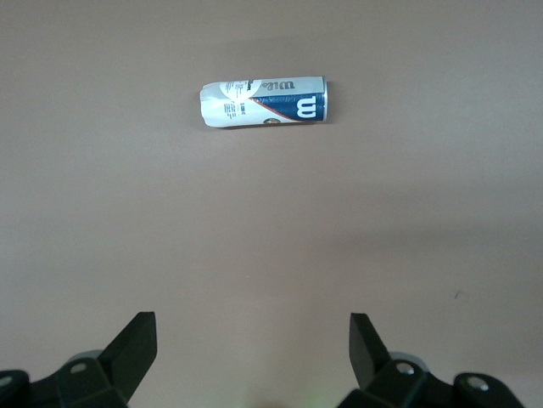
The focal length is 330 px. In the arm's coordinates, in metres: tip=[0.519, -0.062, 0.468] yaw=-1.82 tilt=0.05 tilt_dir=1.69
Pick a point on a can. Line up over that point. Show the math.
Can: pixel (249, 102)
Going straight down, the gripper lands at: (281, 213)
Offset right in the picture ≈ -0.046 m
Offset up in the picture ≈ 0.194 m
Picture right, in the arm's axes = (cos(yaw), sin(yaw)) = (cos(-1.82), sin(-1.82)) = (-0.247, -0.969)
Picture up, in the arm's axes = (-sin(yaw), cos(yaw)) = (0.969, -0.247)
Move = offset right × picture right + offset up × picture up = -0.046 × (-0.247, -0.969) + 0.194 × (0.969, -0.247) = (0.199, -0.003) m
New position = tip + move = (0.519, -0.062) + (0.199, -0.003) = (0.718, -0.065) m
Distance to move = √(0.199² + (-0.003)²) = 0.199 m
Lined up already (within 0.02 m)? 0.199 ≥ 0.02, so no
